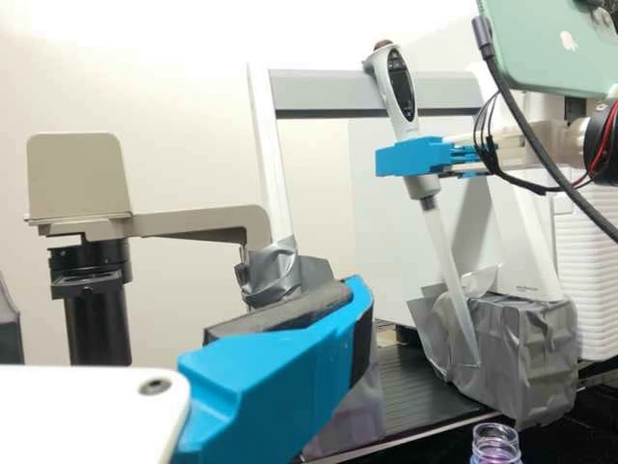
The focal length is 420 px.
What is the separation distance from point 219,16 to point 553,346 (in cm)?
110.4

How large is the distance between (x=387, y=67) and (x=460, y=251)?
0.879 feet

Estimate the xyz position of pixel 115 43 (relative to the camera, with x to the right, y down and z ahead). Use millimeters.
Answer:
(-487, -477, 1073)

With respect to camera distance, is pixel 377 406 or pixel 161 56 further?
pixel 161 56

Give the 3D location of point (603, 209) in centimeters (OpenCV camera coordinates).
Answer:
(32.4, -2.5, 46.8)

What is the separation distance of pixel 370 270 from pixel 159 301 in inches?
25.34

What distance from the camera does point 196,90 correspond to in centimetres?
112.4

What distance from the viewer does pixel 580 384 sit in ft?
1.699

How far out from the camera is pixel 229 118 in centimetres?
115.0

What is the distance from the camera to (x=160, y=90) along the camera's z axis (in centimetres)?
110.0

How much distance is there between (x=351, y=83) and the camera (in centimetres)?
46.7

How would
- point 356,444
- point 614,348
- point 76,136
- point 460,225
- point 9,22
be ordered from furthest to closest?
point 9,22
point 460,225
point 614,348
point 356,444
point 76,136

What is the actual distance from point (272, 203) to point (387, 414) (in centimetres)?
26.3

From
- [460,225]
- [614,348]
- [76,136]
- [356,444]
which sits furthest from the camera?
[460,225]

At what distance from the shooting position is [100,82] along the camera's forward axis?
106.3 cm

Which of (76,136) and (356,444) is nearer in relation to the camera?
(76,136)

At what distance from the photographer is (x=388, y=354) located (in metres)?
0.669

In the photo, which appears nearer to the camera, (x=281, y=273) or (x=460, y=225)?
(x=281, y=273)

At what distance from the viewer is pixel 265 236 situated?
1.249 ft

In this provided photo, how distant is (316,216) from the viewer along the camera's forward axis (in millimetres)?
1237

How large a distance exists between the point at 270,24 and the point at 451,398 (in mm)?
1070

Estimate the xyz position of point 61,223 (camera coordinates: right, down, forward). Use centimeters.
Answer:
(-18.6, -0.6, 32.1)

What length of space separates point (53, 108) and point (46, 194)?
87.6 cm
